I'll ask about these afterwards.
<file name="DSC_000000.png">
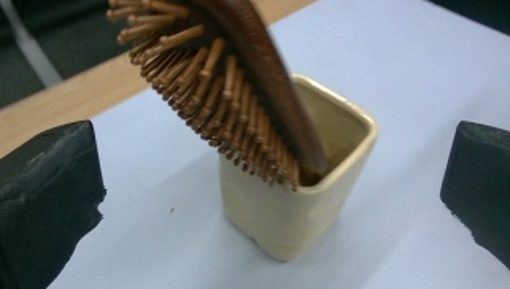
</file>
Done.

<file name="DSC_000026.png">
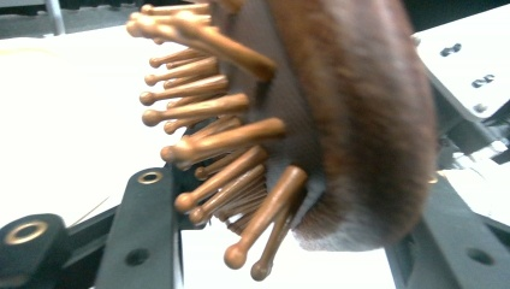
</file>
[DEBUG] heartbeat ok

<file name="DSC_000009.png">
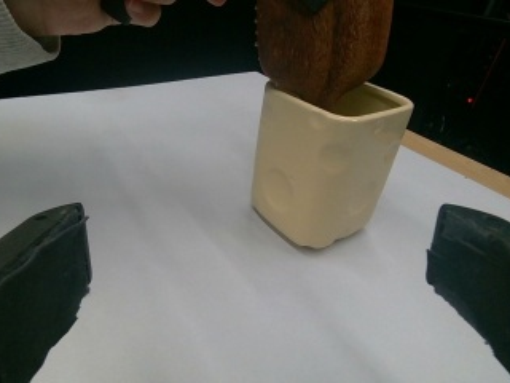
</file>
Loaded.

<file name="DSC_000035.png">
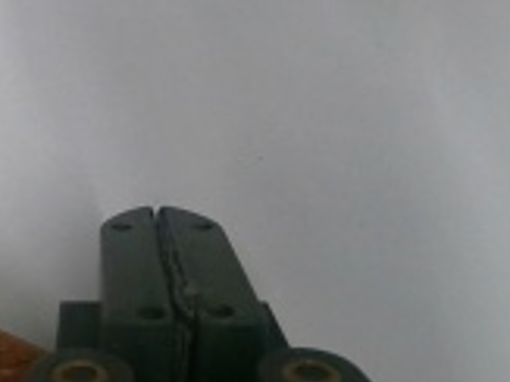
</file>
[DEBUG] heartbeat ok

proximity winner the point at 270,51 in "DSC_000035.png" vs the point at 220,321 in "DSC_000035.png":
the point at 220,321 in "DSC_000035.png"
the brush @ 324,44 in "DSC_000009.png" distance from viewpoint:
20.8 cm
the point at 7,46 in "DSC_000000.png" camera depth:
144.4 cm
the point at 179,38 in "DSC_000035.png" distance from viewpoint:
12.6 cm
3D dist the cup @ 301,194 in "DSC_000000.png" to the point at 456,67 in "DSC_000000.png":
35.2 cm
